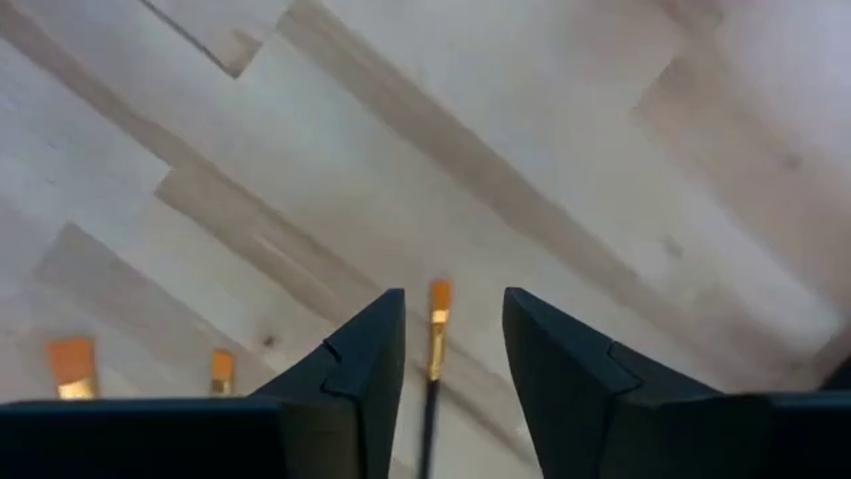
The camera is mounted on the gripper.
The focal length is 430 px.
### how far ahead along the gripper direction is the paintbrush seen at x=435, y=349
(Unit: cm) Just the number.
5.9

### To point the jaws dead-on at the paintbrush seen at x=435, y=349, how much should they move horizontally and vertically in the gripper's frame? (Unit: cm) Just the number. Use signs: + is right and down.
(-0.6, 5.4)

